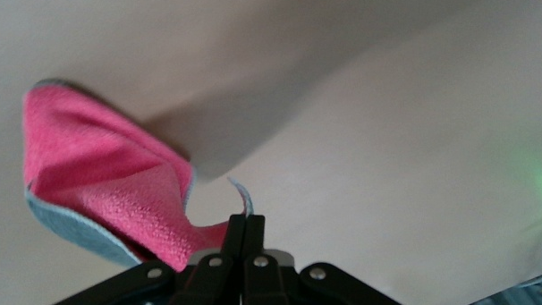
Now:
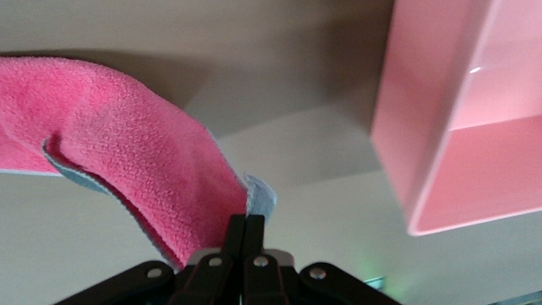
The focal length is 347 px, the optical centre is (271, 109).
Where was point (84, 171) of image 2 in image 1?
moved
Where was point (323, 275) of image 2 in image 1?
on the gripper
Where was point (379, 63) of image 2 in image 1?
out of view
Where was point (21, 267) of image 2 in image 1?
[307, 185]
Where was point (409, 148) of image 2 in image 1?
out of view
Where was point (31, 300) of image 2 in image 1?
[315, 225]
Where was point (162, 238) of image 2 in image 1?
moved
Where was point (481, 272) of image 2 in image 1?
out of view
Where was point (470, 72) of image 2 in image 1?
out of view
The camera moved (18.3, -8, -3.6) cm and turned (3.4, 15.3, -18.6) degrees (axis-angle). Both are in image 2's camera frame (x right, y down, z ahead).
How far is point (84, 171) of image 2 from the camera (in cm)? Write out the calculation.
Match in image 1: it moved, so can't triangulate
Depth ~ 20.4 cm
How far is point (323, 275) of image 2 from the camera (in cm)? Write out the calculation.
Match in image 1: it moves with the camera, so can't triangulate
Depth ~ 10.7 cm
